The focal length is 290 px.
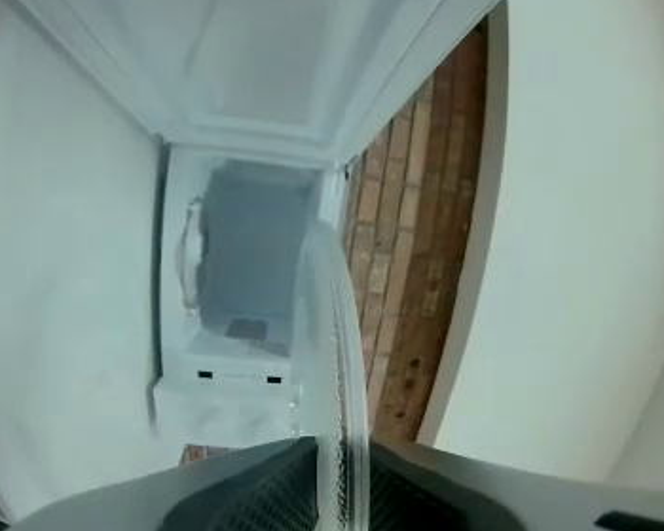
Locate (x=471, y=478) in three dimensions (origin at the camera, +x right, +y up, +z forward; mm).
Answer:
(38, -56, 60)

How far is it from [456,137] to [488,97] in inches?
6.08

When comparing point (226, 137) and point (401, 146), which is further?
point (401, 146)

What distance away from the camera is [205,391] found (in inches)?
13.79

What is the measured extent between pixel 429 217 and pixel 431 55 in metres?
0.661

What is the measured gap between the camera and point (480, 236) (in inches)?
26.98

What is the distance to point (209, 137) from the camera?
0.329m

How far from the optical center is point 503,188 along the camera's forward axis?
65.1 centimetres

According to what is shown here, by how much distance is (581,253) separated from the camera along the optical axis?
29.04 inches

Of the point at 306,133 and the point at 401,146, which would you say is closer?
the point at 306,133

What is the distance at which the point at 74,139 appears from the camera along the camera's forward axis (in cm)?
18.1

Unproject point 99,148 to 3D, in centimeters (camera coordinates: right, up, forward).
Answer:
(-21.9, 11.6, 22.0)

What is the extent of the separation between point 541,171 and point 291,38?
0.794m

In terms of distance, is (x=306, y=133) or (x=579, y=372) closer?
(x=306, y=133)

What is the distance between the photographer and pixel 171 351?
36.3 cm

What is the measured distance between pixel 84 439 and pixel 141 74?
36.6cm

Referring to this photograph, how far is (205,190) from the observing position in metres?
0.382

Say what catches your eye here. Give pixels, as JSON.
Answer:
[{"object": "plate", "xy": [336, 435]}]
